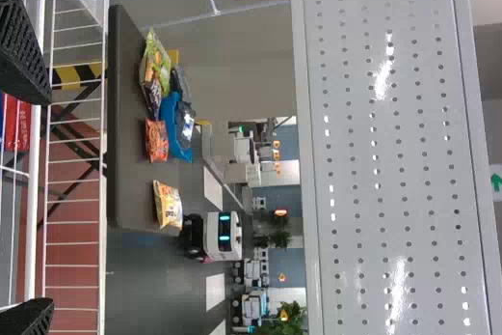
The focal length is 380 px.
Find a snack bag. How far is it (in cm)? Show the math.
Position in the image: (157, 144)
Edges: (157, 122), (157, 159)
Apparent size = 159 - 122 = 37 px
Real size: about 14.8 cm
Depth = focal length * real size / apparent size = 380 * 14.8 / 37 = 152.0 cm
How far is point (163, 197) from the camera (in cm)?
150.3
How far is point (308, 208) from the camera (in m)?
0.419
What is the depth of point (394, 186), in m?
0.403
